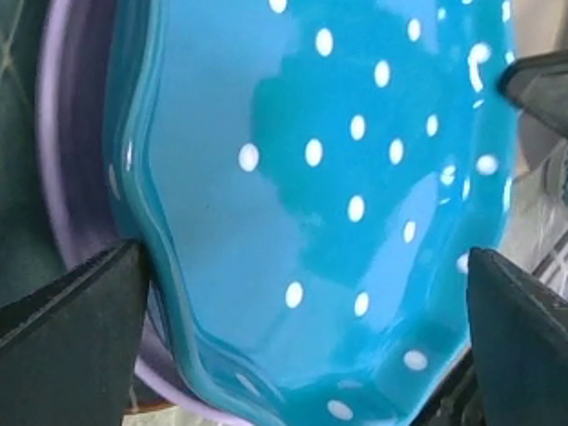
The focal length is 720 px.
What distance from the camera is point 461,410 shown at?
21.18 inches

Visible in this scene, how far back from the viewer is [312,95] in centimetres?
20.9

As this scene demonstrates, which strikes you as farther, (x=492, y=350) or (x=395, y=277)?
(x=395, y=277)

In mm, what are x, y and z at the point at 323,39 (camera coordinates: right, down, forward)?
(12, -52, 209)

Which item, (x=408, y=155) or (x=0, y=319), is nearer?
(x=0, y=319)

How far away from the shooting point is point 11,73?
15.4 centimetres

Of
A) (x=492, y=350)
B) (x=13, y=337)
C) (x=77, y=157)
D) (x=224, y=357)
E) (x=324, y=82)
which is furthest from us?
(x=324, y=82)

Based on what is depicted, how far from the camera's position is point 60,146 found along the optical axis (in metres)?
0.16

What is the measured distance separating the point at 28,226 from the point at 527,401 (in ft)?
0.38

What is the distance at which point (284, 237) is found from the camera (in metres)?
0.21

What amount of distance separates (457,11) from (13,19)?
0.17 m

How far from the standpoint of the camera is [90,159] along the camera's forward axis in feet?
0.53

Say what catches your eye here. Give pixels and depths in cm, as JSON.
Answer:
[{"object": "lavender plate", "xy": [75, 99], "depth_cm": 15.6}, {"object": "teal dotted plate", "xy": [323, 99], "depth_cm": 21.3}]

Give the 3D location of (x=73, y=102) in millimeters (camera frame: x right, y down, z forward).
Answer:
(-45, -24, 156)

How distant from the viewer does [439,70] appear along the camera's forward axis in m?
0.26

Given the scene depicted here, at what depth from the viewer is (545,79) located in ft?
0.90

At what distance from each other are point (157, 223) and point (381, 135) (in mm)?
114

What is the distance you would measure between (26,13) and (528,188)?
51.6 centimetres
